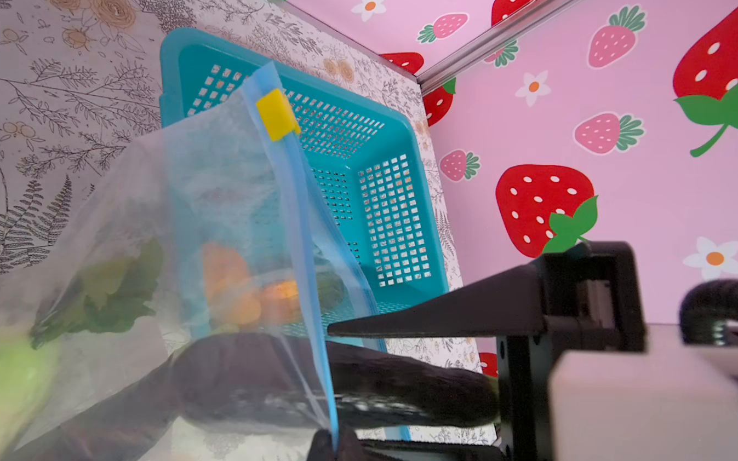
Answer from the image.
The camera sees pixel [188, 22] at a depth of 410 mm.
The distance from the camera to pixel [611, 308] comes out to 125 mm.
A string stretched from pixel [398, 195] to pixel [98, 87] would measure 370 mm.
Pixel [565, 197] appears at a camera distance of 720 mm.
The distance from the camera to pixel [398, 195] comes out to 537 mm.
Looking through the camera, pixel [382, 33] is about 714 mm away.
Taking depth into account, pixel [565, 197] and pixel [611, 308] are 663 mm apart.
